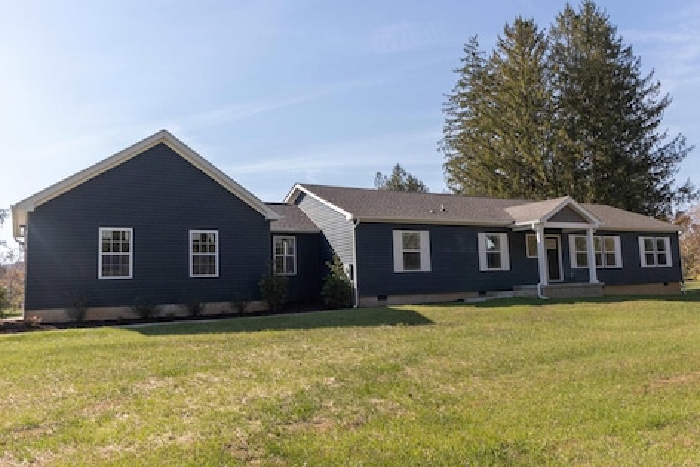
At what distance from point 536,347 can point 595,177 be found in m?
30.0

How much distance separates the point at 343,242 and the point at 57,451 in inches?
538

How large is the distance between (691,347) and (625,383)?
11.1 ft

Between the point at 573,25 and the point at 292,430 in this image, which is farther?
the point at 573,25

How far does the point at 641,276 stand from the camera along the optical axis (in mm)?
23683

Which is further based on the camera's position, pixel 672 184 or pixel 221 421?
pixel 672 184

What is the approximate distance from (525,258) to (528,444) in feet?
56.0

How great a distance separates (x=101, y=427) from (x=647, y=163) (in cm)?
3934

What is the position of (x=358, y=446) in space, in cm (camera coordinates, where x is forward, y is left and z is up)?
(456, -8, -190)

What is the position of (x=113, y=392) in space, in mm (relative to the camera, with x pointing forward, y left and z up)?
(6520, 2914, -1967)

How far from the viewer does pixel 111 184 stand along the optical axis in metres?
15.3

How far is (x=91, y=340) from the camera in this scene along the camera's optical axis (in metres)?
10.6

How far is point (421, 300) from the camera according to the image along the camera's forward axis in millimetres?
18242

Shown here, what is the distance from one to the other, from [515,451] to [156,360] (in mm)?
5988

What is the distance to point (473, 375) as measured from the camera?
721 cm

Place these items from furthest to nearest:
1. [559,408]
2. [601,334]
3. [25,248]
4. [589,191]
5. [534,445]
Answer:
[589,191] → [25,248] → [601,334] → [559,408] → [534,445]

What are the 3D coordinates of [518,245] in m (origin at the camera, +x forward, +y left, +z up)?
(20.50, -6.85, -0.49)

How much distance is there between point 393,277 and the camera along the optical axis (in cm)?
1777

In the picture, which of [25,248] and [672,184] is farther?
[672,184]

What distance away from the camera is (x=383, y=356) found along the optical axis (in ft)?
27.9

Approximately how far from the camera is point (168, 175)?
16039 mm

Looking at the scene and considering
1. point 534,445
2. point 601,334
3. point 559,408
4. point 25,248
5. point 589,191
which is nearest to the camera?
point 534,445

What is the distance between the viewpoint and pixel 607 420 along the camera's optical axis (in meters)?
5.14
